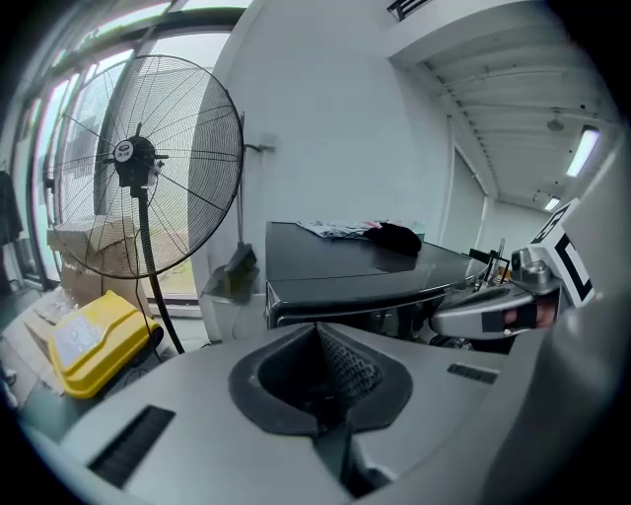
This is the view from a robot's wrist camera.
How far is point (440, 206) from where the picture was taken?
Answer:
1.495 m
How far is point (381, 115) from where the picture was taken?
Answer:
0.843 m
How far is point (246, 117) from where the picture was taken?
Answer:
0.577 m
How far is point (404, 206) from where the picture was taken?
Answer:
1.194 m
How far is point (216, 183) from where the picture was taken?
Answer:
0.596 m
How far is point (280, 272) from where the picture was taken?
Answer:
0.153 m
